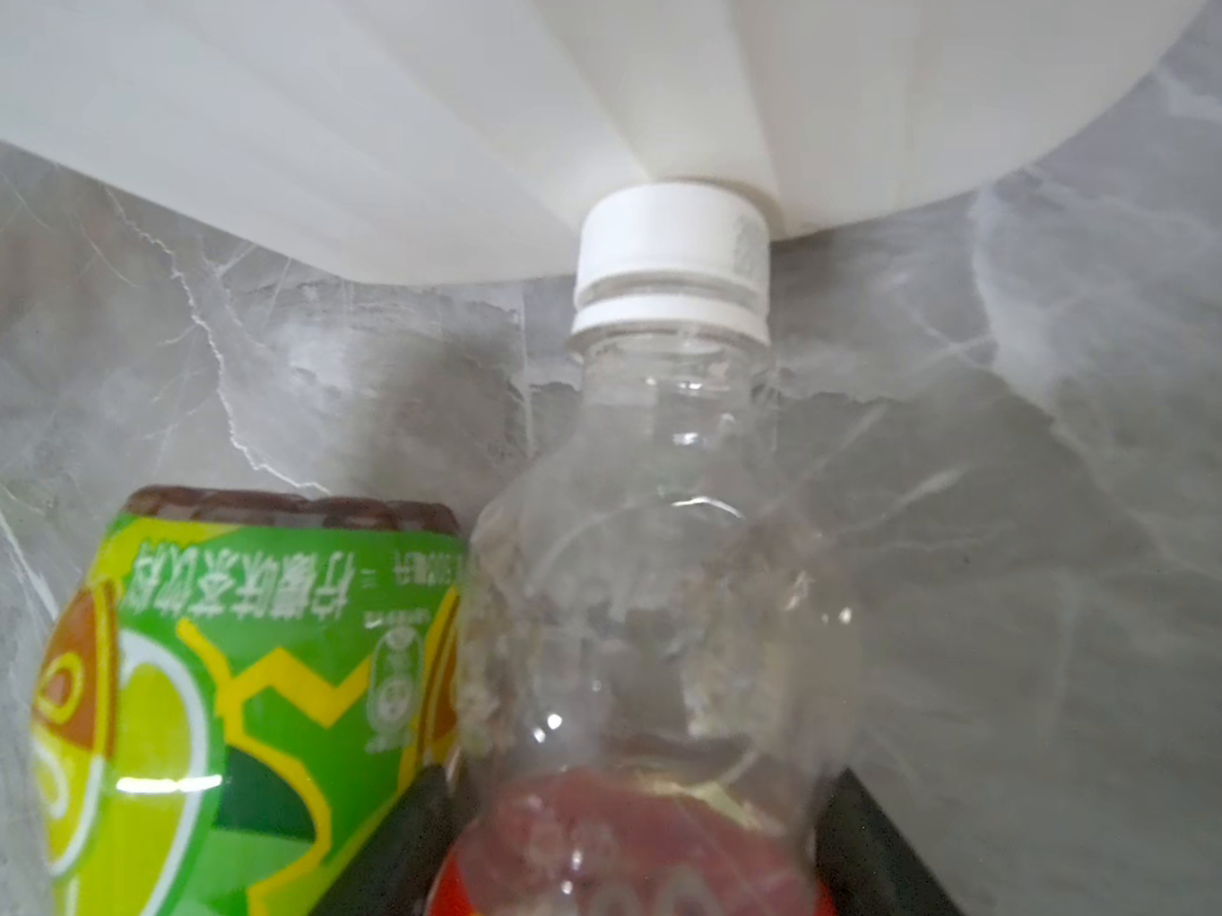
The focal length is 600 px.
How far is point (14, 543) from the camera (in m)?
0.21
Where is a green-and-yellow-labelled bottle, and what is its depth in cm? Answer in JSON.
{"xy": [212, 712], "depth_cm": 8.0}
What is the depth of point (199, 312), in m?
0.18
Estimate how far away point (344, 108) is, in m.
0.07
